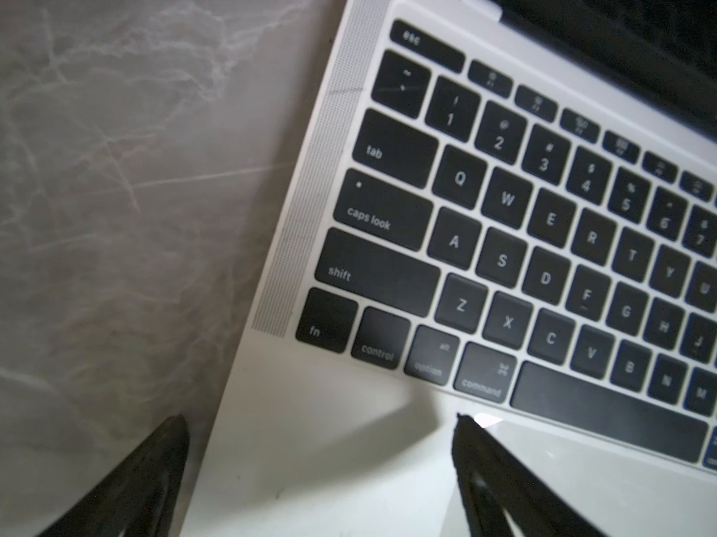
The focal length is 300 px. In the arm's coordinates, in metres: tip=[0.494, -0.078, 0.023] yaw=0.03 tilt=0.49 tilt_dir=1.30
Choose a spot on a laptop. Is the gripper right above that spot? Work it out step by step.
Laptop: at (506, 267)
Spot straight below the gripper: (316, 430)
Error right in the picture ≈ 0.065 m
Error up in the picture ≈ 0.049 m
Picture right, in the arm's axes = (cos(yaw), sin(yaw)) = (cos(0.03), sin(0.03)) = (1.000, 0.030)
Picture up, in the arm's axes = (-sin(yaw), cos(yaw)) = (-0.030, 1.000)
Move = error right · picture right + error up · picture up = 0.065 · (1.000, 0.030) + 0.049 · (-0.030, 1.000) = (0.064, 0.051) m
Target = tip + move = (0.494, -0.078) + (0.064, 0.051) = (0.558, -0.027) m
Length of the move = √(0.064² + 0.051²) = 0.082 m
Lined up (within 0.02 m)? 0.082 ≥ 0.02, so no
